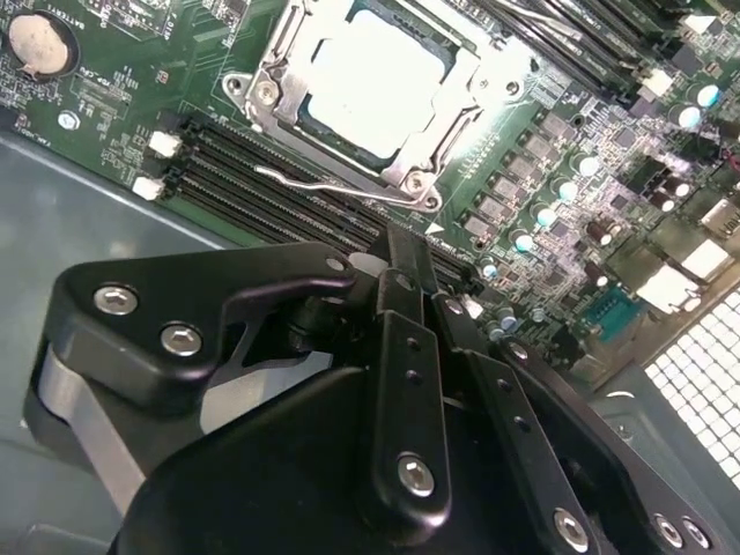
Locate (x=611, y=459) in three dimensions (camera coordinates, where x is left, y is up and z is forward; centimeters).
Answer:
(-4.9, -3.7, 9.1)

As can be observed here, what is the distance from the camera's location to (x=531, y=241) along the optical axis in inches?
8.23

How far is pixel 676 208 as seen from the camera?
209 mm

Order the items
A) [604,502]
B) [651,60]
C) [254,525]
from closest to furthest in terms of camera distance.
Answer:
[254,525] → [604,502] → [651,60]

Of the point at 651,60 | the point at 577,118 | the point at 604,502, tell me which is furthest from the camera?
the point at 577,118

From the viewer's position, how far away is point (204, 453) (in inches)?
2.37

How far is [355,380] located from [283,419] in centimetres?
1.8

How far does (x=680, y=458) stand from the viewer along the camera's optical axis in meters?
0.177

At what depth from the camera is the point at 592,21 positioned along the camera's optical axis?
6.72 inches

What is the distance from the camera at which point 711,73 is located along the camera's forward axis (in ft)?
0.598

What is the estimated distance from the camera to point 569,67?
0.178 metres

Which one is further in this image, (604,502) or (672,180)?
(672,180)

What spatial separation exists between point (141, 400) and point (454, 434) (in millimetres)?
53

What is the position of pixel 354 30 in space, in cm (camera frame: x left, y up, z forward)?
(0.5, 8.9, 16.6)

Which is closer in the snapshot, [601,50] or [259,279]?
[259,279]

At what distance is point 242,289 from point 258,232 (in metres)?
0.129

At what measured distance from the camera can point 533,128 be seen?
0.192 m

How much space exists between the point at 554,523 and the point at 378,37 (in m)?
0.161

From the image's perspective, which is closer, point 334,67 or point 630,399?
point 334,67

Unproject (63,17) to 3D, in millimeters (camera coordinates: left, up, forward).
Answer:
(114, 96, 170)

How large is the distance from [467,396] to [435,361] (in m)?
0.011

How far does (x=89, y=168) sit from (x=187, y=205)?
0.044 meters

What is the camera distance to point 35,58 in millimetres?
170
